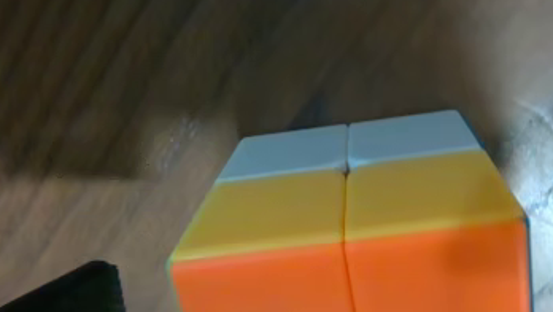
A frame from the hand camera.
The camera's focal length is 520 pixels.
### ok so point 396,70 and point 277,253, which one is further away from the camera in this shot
point 396,70

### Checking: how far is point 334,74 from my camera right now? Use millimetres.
111

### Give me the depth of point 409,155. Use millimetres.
90

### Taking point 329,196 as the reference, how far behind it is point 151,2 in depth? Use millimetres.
31

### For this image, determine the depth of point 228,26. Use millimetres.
111

